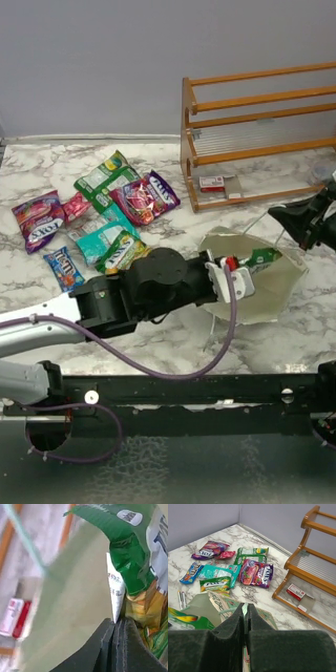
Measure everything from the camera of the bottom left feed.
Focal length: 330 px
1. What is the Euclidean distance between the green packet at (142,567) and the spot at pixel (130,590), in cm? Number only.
1.1
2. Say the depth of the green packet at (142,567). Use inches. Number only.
5.1
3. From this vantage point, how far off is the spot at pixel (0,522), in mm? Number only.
732
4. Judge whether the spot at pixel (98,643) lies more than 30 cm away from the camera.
nope
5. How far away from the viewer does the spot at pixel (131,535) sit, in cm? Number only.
12.7
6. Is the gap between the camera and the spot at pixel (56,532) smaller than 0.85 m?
yep
